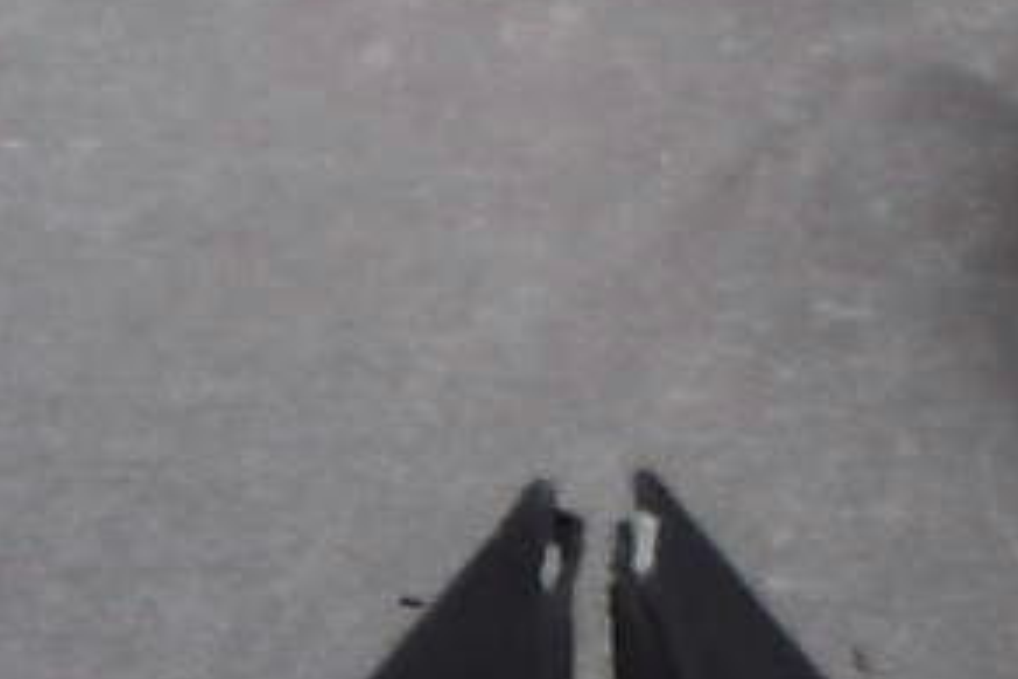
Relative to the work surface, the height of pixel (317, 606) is 0.0 inches.
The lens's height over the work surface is 8.1 inches.
